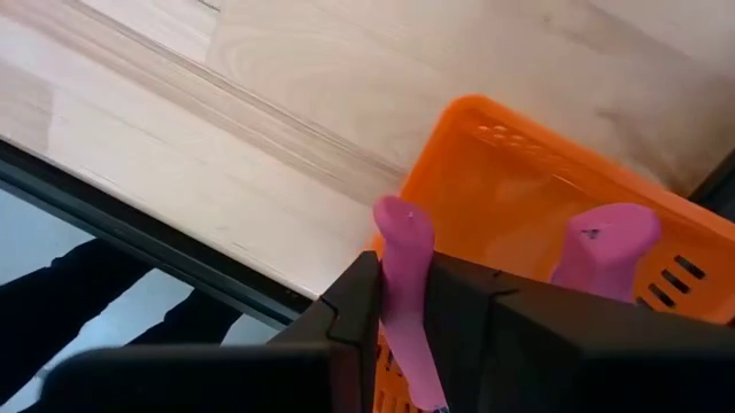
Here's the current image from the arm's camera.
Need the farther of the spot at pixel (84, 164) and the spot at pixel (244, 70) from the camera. the spot at pixel (84, 164)
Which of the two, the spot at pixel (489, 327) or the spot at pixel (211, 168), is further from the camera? the spot at pixel (211, 168)
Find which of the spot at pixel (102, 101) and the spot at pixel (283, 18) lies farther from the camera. the spot at pixel (102, 101)
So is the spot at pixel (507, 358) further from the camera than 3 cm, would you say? yes
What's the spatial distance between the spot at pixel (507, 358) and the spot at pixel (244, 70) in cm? around 16.8 cm
